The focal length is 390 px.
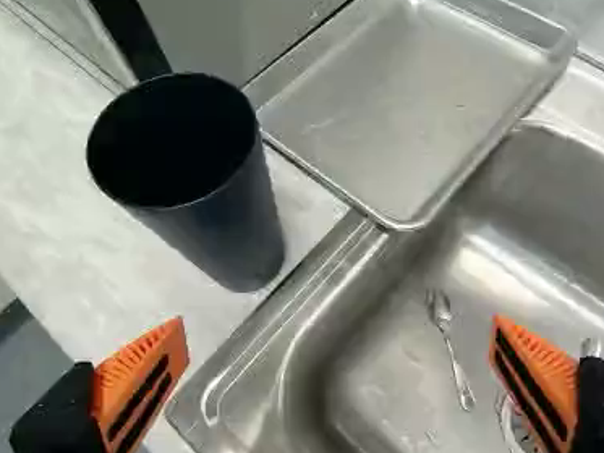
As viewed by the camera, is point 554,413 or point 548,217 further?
point 548,217

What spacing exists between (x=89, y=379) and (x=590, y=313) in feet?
1.89

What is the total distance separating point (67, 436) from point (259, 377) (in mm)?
217

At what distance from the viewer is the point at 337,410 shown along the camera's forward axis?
1.563ft

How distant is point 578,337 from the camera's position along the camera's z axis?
481mm

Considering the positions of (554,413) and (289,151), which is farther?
(289,151)

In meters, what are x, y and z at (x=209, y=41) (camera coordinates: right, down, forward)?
(-0.079, -0.160, 0.349)

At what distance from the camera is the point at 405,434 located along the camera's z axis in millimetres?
464

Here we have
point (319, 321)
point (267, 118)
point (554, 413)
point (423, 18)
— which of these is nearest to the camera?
point (554, 413)

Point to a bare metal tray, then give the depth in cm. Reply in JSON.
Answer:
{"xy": [408, 93], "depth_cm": 42.3}

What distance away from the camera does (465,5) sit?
463 millimetres

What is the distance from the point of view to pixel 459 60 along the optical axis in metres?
0.44

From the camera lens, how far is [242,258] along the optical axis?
27.3 cm

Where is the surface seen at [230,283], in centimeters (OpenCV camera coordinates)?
(-5.8, 4.9, 32.5)

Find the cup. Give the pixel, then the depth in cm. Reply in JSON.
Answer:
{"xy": [198, 180], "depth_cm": 29.2}

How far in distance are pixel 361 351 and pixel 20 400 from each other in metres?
1.15

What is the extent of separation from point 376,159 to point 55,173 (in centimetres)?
33.3

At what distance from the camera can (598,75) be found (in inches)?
16.16

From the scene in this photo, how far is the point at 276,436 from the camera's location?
0.980 feet
